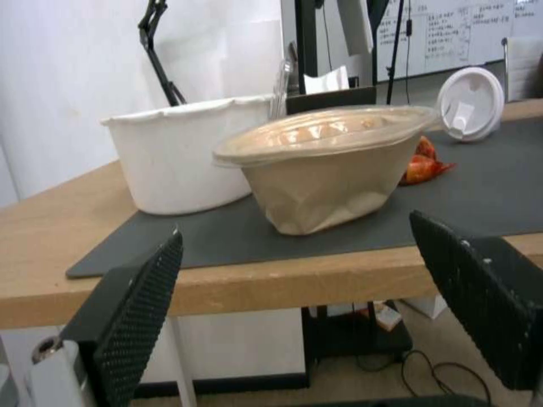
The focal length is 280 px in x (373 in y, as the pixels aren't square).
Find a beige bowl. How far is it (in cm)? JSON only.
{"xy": [325, 168], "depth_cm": 20.1}
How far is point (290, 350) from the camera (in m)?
1.05
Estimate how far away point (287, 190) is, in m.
0.21
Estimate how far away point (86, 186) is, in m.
0.52
